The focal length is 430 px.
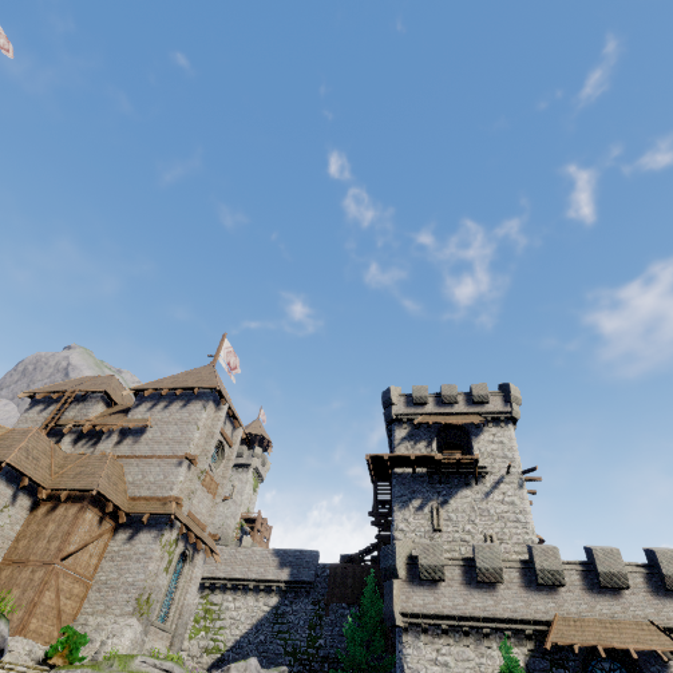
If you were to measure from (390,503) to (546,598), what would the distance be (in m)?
14.1

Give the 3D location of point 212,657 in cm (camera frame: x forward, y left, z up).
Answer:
(3334, 973, -2549)

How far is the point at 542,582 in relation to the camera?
69.7ft

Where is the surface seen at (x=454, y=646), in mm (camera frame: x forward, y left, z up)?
(20590, -5878, -15517)

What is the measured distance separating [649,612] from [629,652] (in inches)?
100

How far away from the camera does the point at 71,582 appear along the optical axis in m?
21.4

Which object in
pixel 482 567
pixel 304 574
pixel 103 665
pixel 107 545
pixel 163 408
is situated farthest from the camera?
pixel 304 574

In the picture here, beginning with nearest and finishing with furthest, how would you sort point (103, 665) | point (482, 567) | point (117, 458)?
point (103, 665), point (482, 567), point (117, 458)

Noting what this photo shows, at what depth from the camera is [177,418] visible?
29.8 metres

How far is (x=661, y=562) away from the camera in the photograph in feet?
68.0

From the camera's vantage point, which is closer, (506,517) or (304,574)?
(506,517)

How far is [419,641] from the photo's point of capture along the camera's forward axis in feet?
68.9

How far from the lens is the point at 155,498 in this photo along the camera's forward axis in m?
25.7

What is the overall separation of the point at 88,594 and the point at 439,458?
22.7 meters

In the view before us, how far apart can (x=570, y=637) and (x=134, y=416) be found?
1136 inches

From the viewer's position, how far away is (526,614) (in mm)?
20647

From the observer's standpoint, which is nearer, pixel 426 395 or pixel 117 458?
pixel 117 458

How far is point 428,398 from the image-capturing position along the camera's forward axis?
37.2 m

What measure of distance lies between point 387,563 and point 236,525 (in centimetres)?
4739

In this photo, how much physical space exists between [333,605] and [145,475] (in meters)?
19.3

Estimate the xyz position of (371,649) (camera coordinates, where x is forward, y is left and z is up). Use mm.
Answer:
(26984, -2299, -20374)

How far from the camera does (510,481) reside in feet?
103
